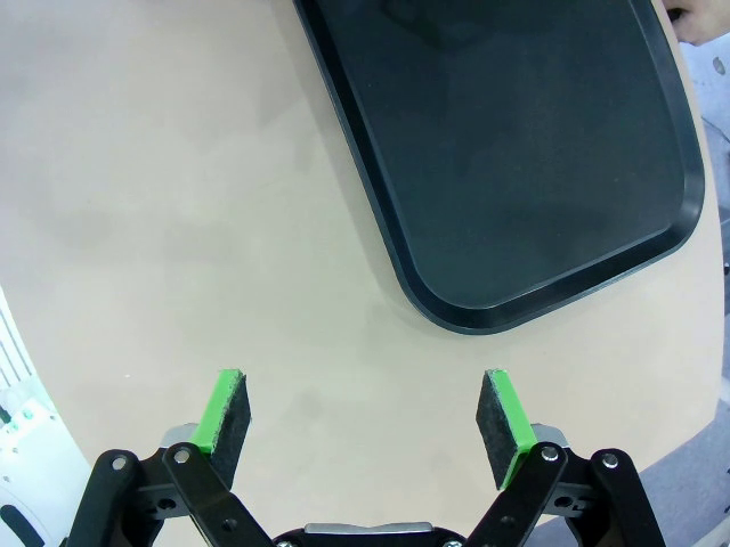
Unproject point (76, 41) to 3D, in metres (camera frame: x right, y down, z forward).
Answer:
(-0.210, -0.176, 0.206)

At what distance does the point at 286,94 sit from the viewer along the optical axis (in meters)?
0.23

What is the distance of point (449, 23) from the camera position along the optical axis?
22.2cm

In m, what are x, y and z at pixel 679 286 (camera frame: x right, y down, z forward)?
(0.263, 0.002, 0.277)

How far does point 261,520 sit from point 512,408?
0.921 feet

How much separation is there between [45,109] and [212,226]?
0.17m

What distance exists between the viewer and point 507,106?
0.775 feet

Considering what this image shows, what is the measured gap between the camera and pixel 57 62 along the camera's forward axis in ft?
0.68

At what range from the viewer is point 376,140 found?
0.24 metres

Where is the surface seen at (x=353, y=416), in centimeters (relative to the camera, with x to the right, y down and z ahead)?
(-1.0, 9.3, 28.1)

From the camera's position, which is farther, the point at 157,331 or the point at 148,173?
the point at 157,331

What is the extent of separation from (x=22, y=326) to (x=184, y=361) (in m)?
0.16

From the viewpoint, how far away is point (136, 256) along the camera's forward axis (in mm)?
246

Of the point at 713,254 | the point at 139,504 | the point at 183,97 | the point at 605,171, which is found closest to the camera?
the point at 139,504

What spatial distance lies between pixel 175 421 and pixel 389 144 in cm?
24.7

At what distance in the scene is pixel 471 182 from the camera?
24.6cm

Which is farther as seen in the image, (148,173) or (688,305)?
(688,305)

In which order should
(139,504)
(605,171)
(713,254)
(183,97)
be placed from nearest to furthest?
(139,504), (183,97), (605,171), (713,254)

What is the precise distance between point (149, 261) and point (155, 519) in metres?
0.19

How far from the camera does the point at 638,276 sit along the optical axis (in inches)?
10.69

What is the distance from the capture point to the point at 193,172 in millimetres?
237

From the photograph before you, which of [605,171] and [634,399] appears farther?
[634,399]

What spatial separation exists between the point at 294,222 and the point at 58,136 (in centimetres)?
19.0
